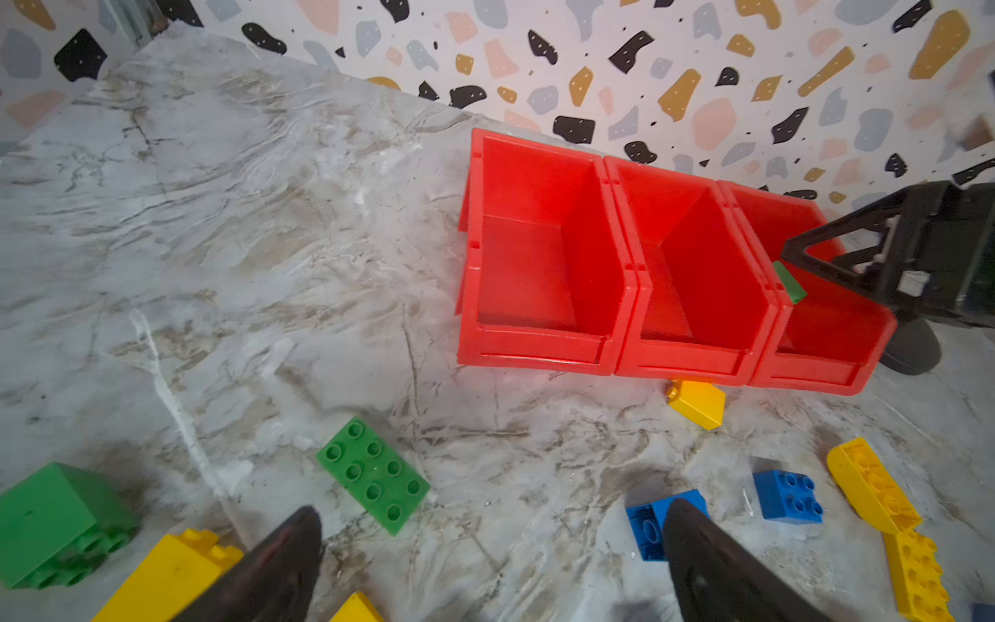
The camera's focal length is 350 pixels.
**Question:** So that the arms' paths don't cross, which object should the left-hand arm in the image handle, the green brick located at (360, 461) or the green lego located at (81, 517)?
**Answer:** the green lego

**Question:** If a laser pointer held at the green brick located at (360, 461) put its dot on the yellow brick located at (696, 400), in which direction across the image was it shining, right or left?
**Answer:** right

**Question:** If an editor dragged the two together until they overlapped, respecting occlusion by depth, which of the yellow brick located at (696, 400) or the green lego located at (81, 517) would stay fully visible?
**Answer:** the green lego

**Question:** If a sideways scanning beam hits the green lego located at (81, 517) after the yellow brick located at (696, 400), is it travelling toward the left or right?
**Answer:** left

**Question:** For the longest reach from an image edge to the blue lego located at (785, 491), should the arm enter from the left or right edge?
**Answer:** left

